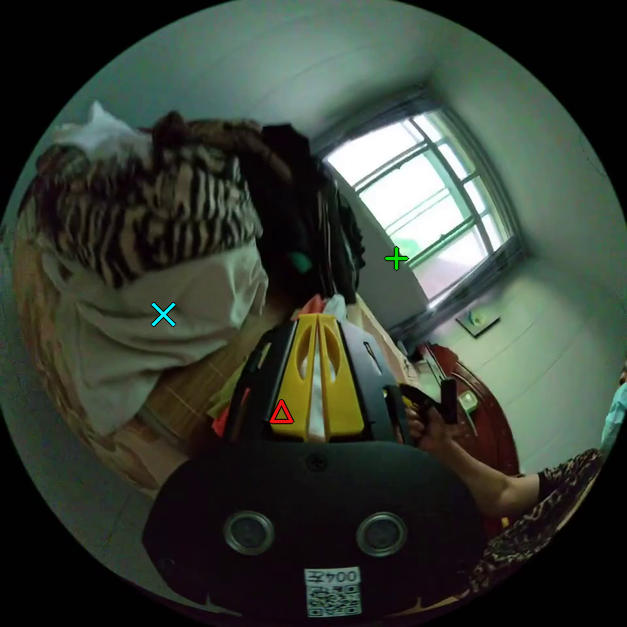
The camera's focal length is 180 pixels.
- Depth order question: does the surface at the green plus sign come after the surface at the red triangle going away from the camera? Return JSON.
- {"result": true}
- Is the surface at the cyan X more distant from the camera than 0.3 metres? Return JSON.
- {"result": false}
